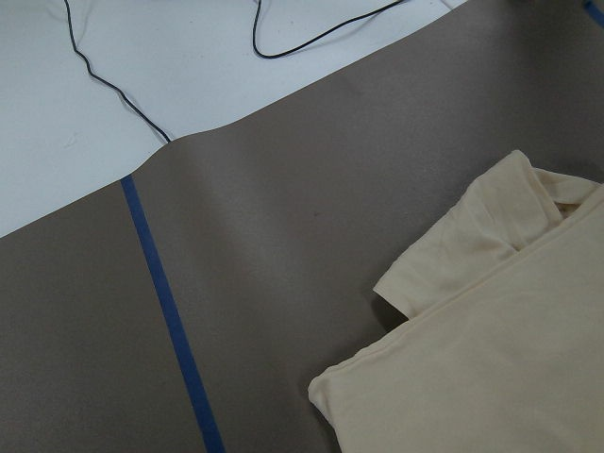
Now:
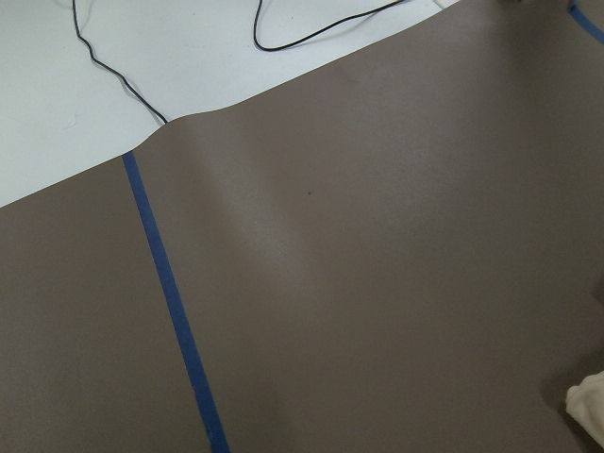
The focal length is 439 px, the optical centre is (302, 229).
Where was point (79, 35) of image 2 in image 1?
[76, 49]
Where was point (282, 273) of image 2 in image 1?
[289, 302]
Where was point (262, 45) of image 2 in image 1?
[262, 53]
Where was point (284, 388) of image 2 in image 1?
[295, 428]
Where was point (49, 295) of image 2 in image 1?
[50, 331]
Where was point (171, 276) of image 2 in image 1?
[174, 309]
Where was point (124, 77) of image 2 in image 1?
[122, 92]
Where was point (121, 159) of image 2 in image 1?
[119, 183]
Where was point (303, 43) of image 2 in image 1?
[304, 49]
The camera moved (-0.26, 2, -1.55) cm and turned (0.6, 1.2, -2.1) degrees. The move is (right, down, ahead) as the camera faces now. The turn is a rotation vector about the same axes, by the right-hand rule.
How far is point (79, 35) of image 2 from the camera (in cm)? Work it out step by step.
In image 1: (76, 49)
Lens distortion: small
Without the rotation = (76, 49) rotated by (-0.6, -1.2, 2.1) degrees = (72, 44)
Parallax in y = 44 - 35 = 9 px, too small to triangulate
Estimated depth ≈ 64.6 cm
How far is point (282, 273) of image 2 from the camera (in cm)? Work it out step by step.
In image 1: (289, 302)
Lens distortion: small
Without the rotation = (289, 302) rotated by (-0.6, -1.2, 2.1) degrees = (277, 306)
Parallax in y = 306 - 273 = 33 px
Pixels from centre = 306 - 229 = 77 px
Depth = (focal length · move down - pixels from centre · move ahead) / parallax = (439 · 2 - 77 · (-1.55)) / 33 = (878 - (-119.35)) / 33 = 997.35 / 33 = 30.2 cm
